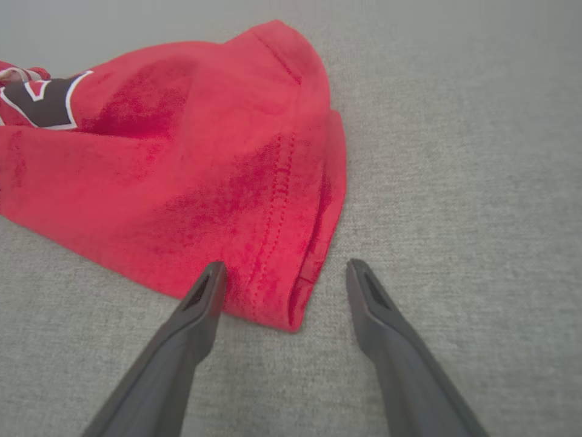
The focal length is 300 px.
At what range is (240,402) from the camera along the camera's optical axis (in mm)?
86

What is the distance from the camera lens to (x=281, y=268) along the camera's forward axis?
100mm

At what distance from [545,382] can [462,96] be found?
11.7cm

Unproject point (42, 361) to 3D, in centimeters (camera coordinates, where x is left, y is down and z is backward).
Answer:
(10.0, 5.7, -11.0)

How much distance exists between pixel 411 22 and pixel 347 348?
195mm

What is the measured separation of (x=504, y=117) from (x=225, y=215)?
4.66 inches

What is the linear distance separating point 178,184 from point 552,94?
0.157 metres

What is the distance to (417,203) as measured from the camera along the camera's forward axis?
11.1 centimetres

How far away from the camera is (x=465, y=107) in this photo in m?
0.134

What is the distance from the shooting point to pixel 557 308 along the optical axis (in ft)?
0.266

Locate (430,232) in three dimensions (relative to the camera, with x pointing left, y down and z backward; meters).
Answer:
(-0.047, 0.005, -0.103)

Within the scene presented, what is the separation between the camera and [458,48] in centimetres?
16.3

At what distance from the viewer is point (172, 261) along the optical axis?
11.4 centimetres

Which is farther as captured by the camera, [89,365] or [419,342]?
[89,365]

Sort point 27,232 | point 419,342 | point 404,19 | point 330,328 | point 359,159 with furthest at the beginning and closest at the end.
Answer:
1. point 404,19
2. point 27,232
3. point 359,159
4. point 330,328
5. point 419,342

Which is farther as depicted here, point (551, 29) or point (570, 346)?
point (551, 29)

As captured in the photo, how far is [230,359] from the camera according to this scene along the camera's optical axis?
0.307 ft

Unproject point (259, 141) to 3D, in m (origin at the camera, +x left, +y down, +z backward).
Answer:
(0.012, -0.027, -0.109)

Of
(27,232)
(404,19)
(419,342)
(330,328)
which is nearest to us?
(419,342)

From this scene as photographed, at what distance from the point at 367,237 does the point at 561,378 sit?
0.064 m

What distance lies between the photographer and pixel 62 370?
106 millimetres

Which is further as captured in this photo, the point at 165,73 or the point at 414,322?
the point at 165,73
